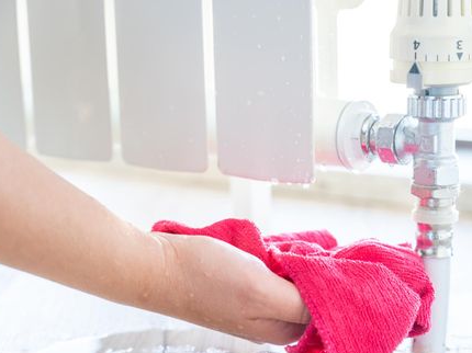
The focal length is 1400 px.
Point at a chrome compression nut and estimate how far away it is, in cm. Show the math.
Position in the image: (436, 106)
Edges: (407, 106), (465, 106)
Span in pixels = 465 − 407 = 58 px
Physical span ≈ 3.3 cm
Distance from the camera = focal length × physical span / span in pixels = 1400 × 3.3 / 58 = 79.7 cm
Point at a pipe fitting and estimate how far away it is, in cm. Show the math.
Position in the image: (396, 139)
Edges: (393, 163), (399, 114)
Span in pixels = √((399 − 393)² + (163 − 114)²) = 49 px
Physical span ≈ 3.0 cm
Distance from the camera = focal length × physical span / span in pixels = 1400 × 3.0 / 49 = 85.7 cm
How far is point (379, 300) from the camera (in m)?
0.781
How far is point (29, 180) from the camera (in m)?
0.730
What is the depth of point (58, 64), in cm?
100.4
